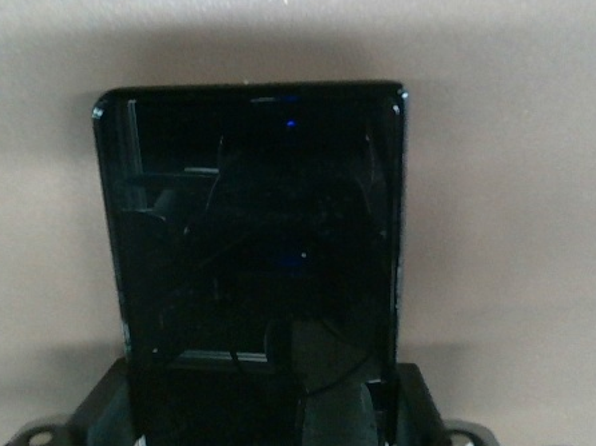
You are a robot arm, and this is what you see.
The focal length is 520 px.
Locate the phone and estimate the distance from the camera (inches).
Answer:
(x=255, y=231), 4.8 inches
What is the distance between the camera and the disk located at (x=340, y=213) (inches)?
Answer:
I can't find the disk in this picture.
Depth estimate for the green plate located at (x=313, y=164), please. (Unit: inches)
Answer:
The camera can't see the green plate from here.
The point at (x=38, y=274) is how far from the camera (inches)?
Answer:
Approx. 5.4 inches.
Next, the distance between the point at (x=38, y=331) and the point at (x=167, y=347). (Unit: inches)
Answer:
Approx. 1.5 inches.
